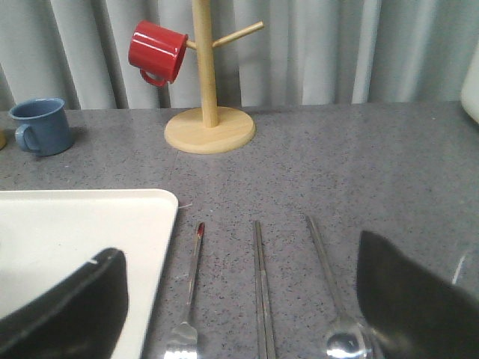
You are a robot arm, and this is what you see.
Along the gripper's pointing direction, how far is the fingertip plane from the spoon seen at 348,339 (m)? 0.135 m
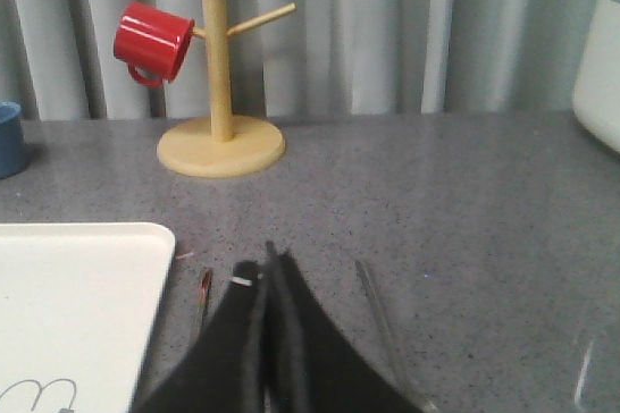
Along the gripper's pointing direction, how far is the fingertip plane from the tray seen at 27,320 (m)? 0.235 m
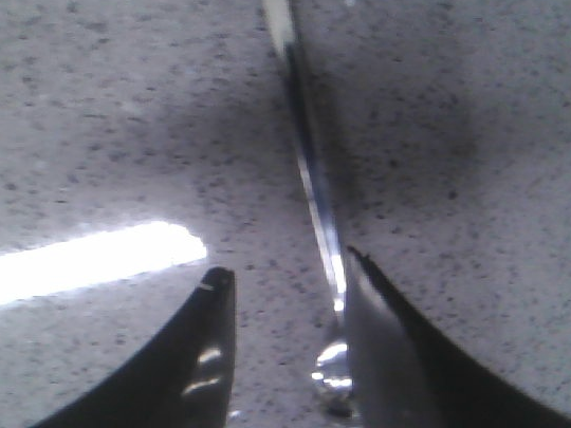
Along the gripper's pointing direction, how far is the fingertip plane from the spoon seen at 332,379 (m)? 0.064 m
